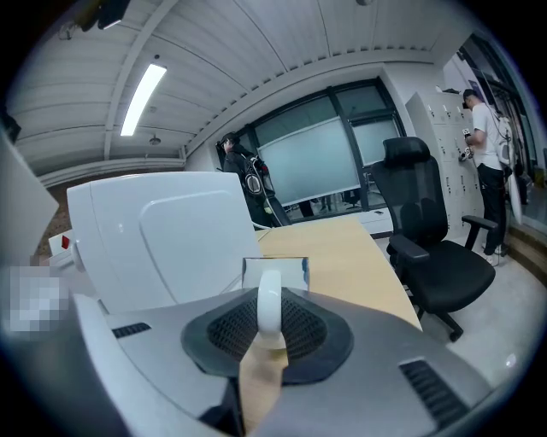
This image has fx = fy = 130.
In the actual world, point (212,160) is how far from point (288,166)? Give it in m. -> About 1.731 m, straight-line.
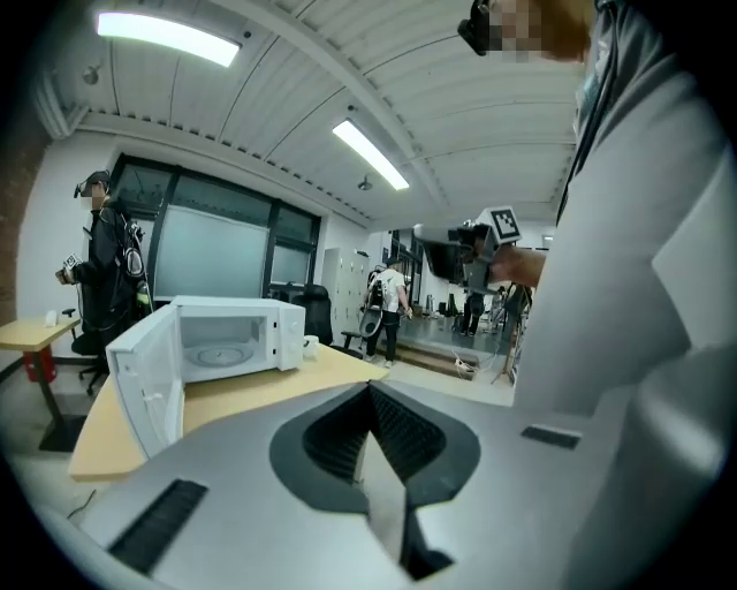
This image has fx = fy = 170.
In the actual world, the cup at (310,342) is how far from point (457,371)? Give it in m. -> About 2.582 m, straight-line.
